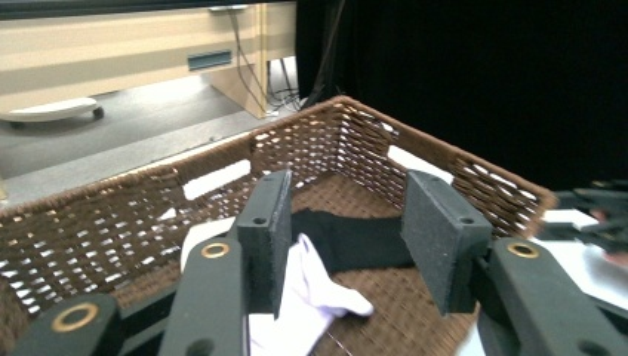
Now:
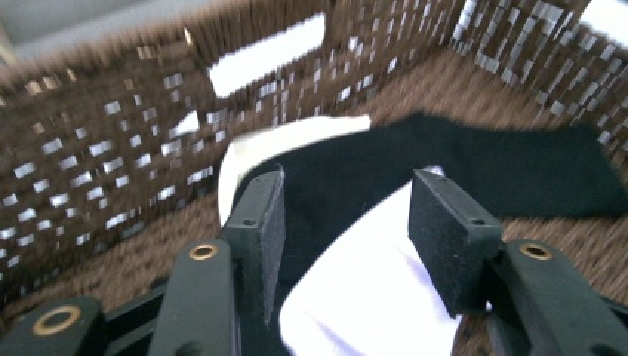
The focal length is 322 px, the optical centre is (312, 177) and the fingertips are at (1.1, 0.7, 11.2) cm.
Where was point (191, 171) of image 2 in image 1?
[165, 247]
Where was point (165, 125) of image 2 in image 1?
[156, 214]
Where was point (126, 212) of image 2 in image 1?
[120, 272]
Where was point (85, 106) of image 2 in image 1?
[120, 202]
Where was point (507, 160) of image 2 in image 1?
[364, 235]
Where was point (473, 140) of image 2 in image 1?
[344, 224]
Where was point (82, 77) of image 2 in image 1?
[124, 188]
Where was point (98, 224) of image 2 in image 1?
[102, 278]
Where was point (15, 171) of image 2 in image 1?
[77, 233]
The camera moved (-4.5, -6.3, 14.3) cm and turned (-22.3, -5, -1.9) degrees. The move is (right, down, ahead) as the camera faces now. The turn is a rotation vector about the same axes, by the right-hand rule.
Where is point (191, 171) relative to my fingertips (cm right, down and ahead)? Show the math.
Same point in image 1: (165, 247)
Lens distortion: small
With the camera's turn undone = (165, 247) rotated by (22.3, 5, 1.9) degrees = (198, 115)
Disparity in y = 115 - 171 = -56 px
Pixels from centre = 115 - 177 = -62 px
Depth = (focal length · move down - pixels from centre · move ahead) / disparity = (322 · (-6.3) - (-62) · 14.3) / (-56) = (-2028.6 - (-886.6)) / (-56) = -1142 / (-56) = 20.4 cm
Right of the camera = (x - centre x) · depth / focal length = (191 - 312) · 20.4 / 322 = -7.7 cm
Down from the camera = (y - centre y) · depth / focal length = (171 - 177) · 20.4 / 322 = -0.4 cm
From the fingertips = (right, down, depth) - fingertips = (-7.7, -0.4, 20.4) - (1.1, 0.7, 11.2) = (-8.8, -1.1, 9.2) cm
Would closing now pinch that exact spot? no
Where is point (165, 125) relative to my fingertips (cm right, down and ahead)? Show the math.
Same point in image 1: (156, 214)
Lens distortion: small
With the camera's turn undone = (156, 214) rotated by (22.3, 5, 1.9) degrees = (186, 82)
Disparity in y = 82 - 125 = -43 px
Pixels from centre = 82 - 177 = -95 px
Depth = (focal length · move down - pixels from centre · move ahead) / disparity = (322 · (-6.3) - (-95) · 14.3) / (-43) = (-2028.6 - (-1358.5)) / (-43) = -670.1 / (-43) = 15.6 cm
Right of the camera = (x - centre x) · depth / focal length = (165 - 312) · 15.6 / 322 = -7.1 cm
Down from the camera = (y - centre y) · depth / focal length = (125 - 177) · 15.6 / 322 = -2.5 cm
From the fingertips = (right, down, depth) - fingertips = (-7.1, -2.5, 15.6) - (1.1, 0.7, 11.2) = (-8.2, -3.2, 4.4) cm
Would closing now pinch that exact spot? no
